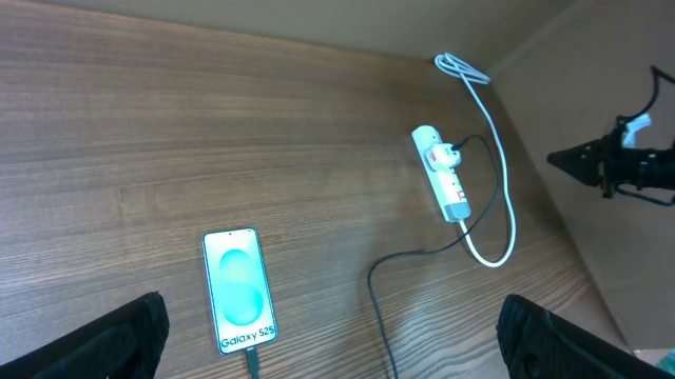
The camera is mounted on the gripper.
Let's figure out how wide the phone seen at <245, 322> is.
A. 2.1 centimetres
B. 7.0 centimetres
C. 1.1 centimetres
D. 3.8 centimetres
B
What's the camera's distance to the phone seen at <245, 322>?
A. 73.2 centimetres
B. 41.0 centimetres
B
